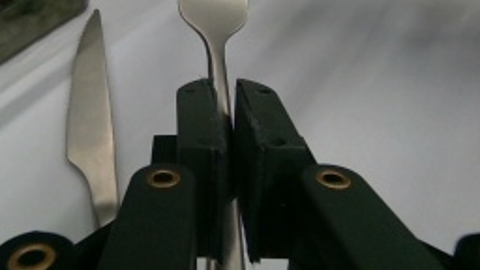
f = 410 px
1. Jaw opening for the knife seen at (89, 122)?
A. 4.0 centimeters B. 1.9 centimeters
B
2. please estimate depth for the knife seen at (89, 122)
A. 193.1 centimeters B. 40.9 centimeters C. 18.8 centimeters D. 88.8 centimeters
C
